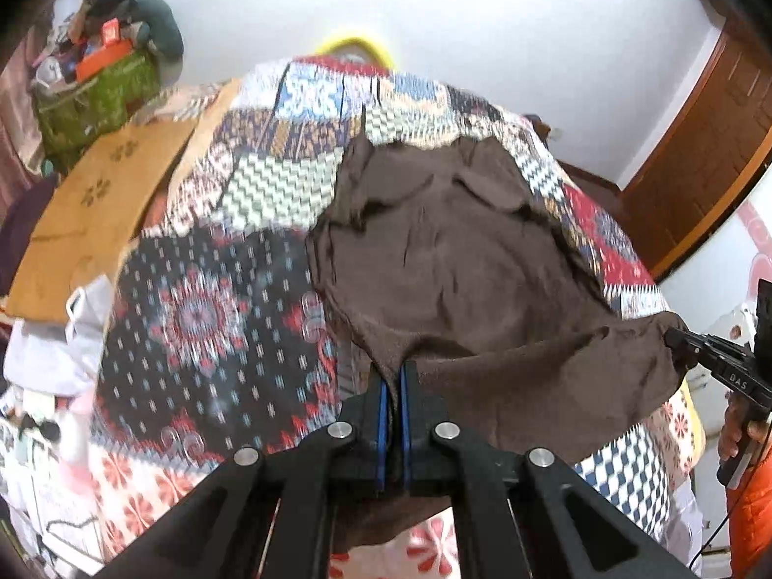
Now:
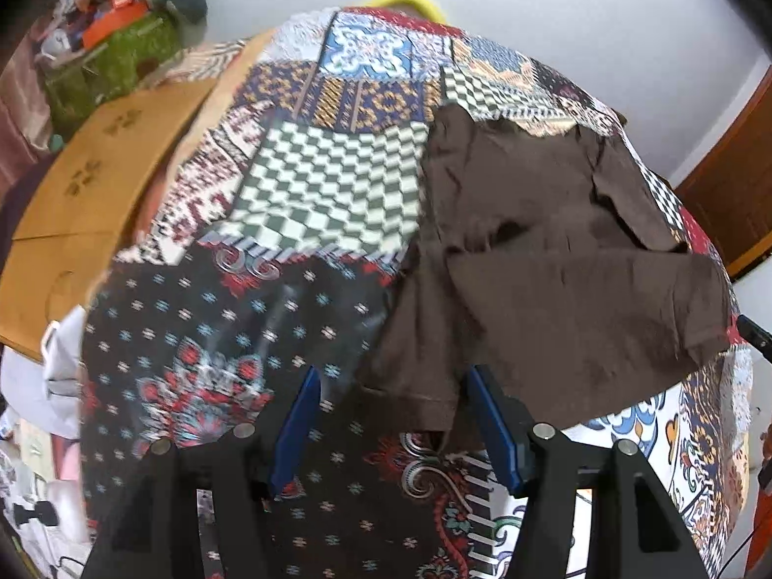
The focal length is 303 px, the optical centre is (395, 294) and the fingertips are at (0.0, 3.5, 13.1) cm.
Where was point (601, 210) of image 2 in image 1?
[458, 187]
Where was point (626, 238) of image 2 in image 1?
[473, 201]
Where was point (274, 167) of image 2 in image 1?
[243, 184]
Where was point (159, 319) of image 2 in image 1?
[175, 260]
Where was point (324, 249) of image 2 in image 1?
[271, 226]
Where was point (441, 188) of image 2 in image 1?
[344, 185]
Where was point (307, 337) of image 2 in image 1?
[258, 267]
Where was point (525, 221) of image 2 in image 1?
[395, 199]
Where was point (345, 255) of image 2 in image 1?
[283, 228]
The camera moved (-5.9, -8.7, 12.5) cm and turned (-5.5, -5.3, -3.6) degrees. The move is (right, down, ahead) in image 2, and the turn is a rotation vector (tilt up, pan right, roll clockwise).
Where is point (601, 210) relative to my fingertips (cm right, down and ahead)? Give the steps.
Match in image 1: (458, 187)
Lens distortion: too large to triangulate
Depth ≈ 20.2 cm
Right of the camera ≈ 17.1 cm
Down from the camera ≈ -7.0 cm
From the fingertips = (right, down, depth) - fingertips = (17.1, -7.0, 20.2) - (0.0, 3.5, 13.1) = (17.1, -10.5, 7.1) cm
Is that point where the fingertips would close? no
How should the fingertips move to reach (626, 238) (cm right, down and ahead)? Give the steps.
Match in image 1: (473, 201)
Lens distortion: too large to triangulate
Depth ≈ 19.1 cm
Right of the camera ≈ 18.9 cm
Down from the camera ≈ -4.6 cm
From the fingertips = (right, down, depth) - fingertips = (18.9, -4.6, 19.1) - (0.0, 3.5, 13.1) = (18.9, -8.1, 6.0) cm
Is that point where the fingertips would close? no
